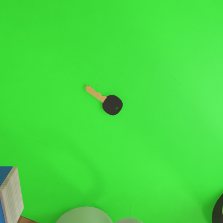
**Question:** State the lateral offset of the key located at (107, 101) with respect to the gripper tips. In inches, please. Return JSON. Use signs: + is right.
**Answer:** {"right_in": -0.8}

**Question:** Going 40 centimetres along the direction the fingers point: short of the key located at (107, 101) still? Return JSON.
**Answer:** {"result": false}

